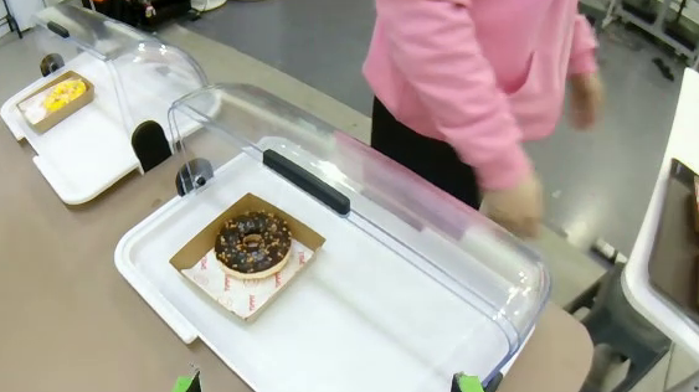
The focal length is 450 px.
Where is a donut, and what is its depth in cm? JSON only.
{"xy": [255, 240], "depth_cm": 53.8}
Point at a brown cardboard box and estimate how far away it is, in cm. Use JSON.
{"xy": [196, 248], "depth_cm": 53.8}
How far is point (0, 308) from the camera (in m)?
0.512
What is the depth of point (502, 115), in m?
0.465
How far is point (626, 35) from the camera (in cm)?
307.6
